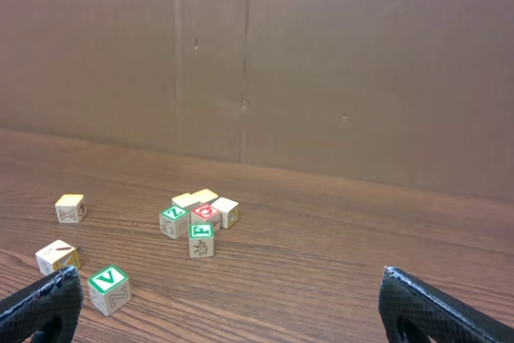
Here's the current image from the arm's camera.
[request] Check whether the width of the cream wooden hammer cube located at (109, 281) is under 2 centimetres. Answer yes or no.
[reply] no
